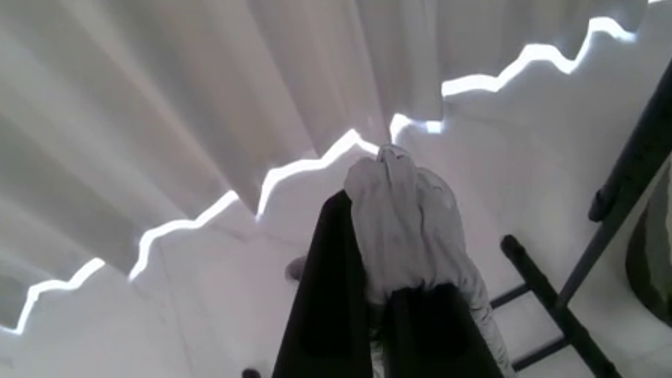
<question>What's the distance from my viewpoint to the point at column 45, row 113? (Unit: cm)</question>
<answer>The camera is 99.5 centimeters from the point at column 45, row 113.</answer>
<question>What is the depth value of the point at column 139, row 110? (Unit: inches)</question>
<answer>42.5 inches, roughly.</answer>
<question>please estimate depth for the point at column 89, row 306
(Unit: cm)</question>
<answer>Depth: 139.6 centimeters.</answer>
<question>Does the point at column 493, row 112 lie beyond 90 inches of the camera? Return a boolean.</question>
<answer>false</answer>
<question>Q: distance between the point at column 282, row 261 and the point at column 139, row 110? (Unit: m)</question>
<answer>Straight line: 0.535 meters.</answer>
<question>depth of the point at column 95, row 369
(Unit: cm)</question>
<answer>129.3 centimeters, roughly.</answer>
